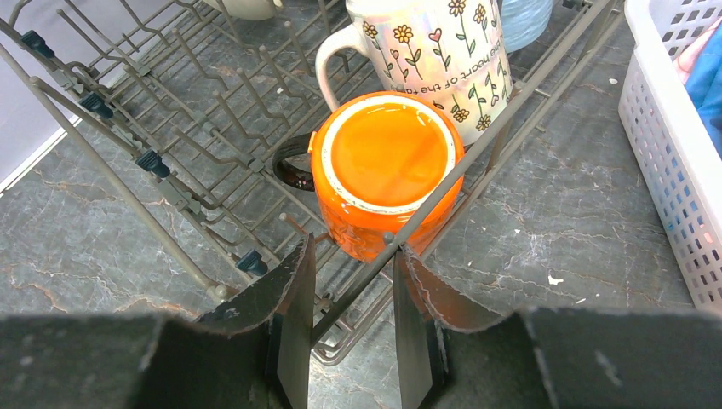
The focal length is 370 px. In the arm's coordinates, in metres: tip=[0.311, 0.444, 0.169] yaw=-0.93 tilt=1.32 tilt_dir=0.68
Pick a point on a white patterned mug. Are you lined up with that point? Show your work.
White patterned mug: pixel (429, 42)
Spot straight below the gripper: (382, 308)
Offset right in the image ≈ 0.040 m
Offset up in the image ≈ 0.130 m
Image right, in the arm's axes = (cos(yaw), sin(yaw)) = (cos(-0.93), sin(-0.93)) = (0.598, -0.802)
Image up, in the arm's axes = (-sin(yaw), cos(yaw)) = (0.802, 0.598)
Move = offset right × image right + offset up × image up = 0.040 × (0.598, -0.802) + 0.130 × (0.802, 0.598) = (0.128, 0.046) m
Goal = tip + move = (0.311, 0.444) + (0.128, 0.046) = (0.439, 0.490) m
Distance to move = √(0.128² + 0.046²) = 0.136 m
Lined up (within 0.02 m)? 0.136 ≥ 0.02, so no
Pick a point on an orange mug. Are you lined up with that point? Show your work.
Orange mug: pixel (384, 148)
Spot straight below the gripper: (382, 308)
Offset right in the image ≈ 0.012 m
Offset up in the image ≈ 0.065 m
Image right, in the arm's axes = (cos(yaw), sin(yaw)) = (cos(-0.93), sin(-0.93)) = (0.598, -0.802)
Image up, in the arm's axes = (-sin(yaw), cos(yaw)) = (0.802, 0.598)
Move = offset right × image right + offset up × image up = 0.012 × (0.598, -0.802) + 0.065 × (0.802, 0.598) = (0.059, 0.029) m
Goal = tip + move = (0.311, 0.444) + (0.059, 0.029) = (0.370, 0.473) m
Distance to move = √(0.059² + 0.029²) = 0.066 m
Lined up (within 0.02 m)? 0.066 ≥ 0.02, so no
